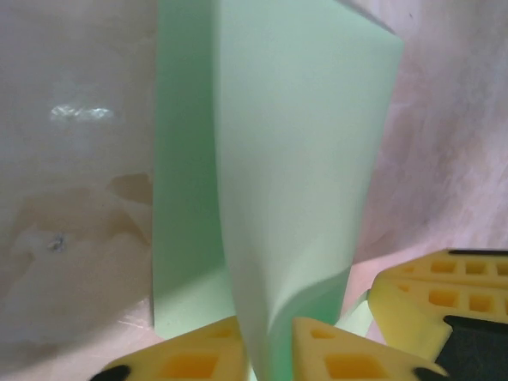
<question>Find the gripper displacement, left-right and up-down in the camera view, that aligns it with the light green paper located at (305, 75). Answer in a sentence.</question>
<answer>Slide 1.1 cm to the right and 6.3 cm up.</answer>
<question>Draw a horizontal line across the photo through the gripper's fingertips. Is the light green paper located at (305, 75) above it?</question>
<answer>Yes.</answer>
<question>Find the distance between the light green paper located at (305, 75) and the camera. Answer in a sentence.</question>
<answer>The camera is 10.8 cm from the light green paper located at (305, 75).</answer>
